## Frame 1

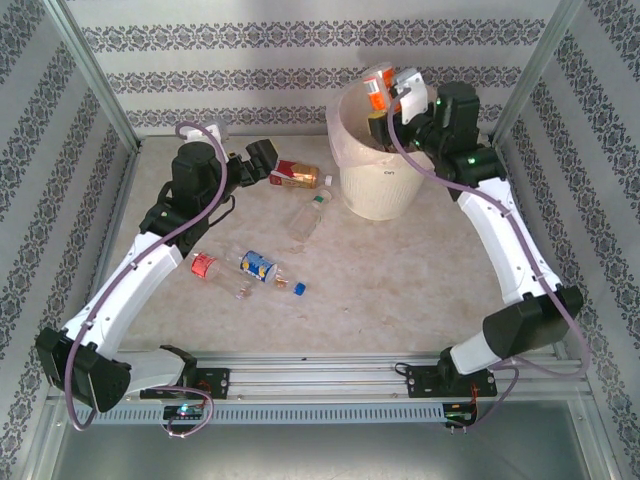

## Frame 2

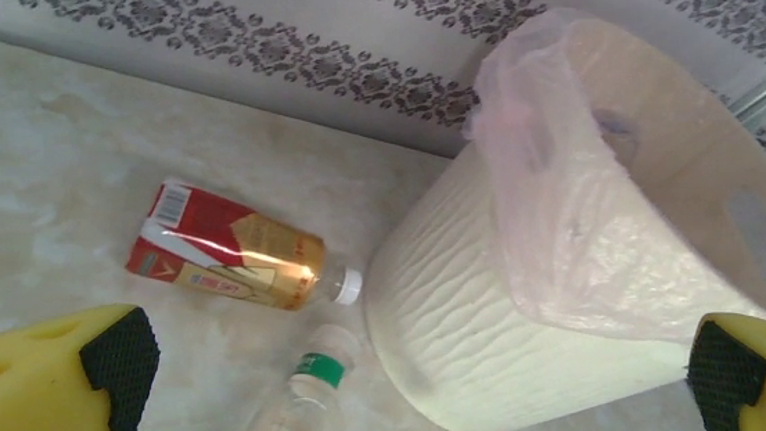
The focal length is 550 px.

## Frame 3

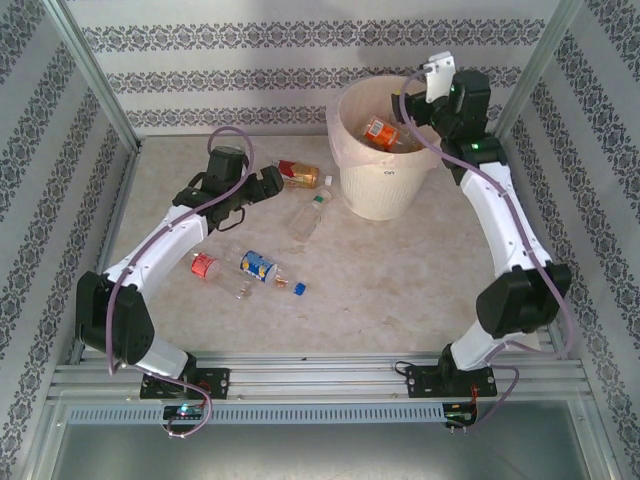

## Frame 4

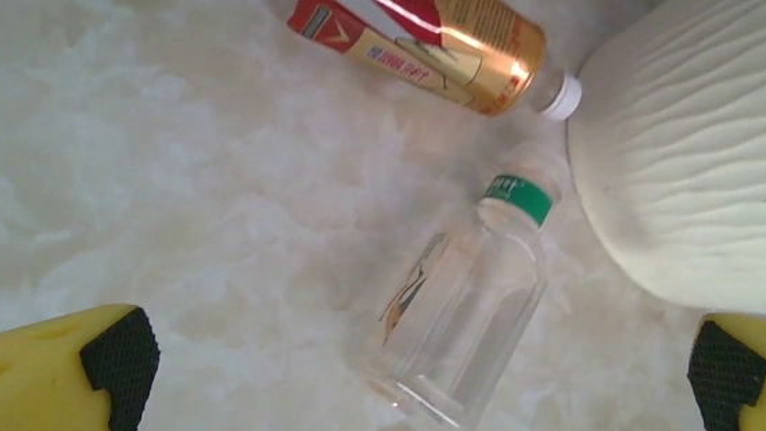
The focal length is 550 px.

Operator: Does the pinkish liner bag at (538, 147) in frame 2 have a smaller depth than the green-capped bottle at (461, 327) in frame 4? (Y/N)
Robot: N
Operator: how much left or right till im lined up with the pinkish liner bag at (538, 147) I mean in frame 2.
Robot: 6.6 centimeters to the right
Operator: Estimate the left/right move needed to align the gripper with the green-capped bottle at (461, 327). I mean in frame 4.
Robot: 2.0 centimeters to the right
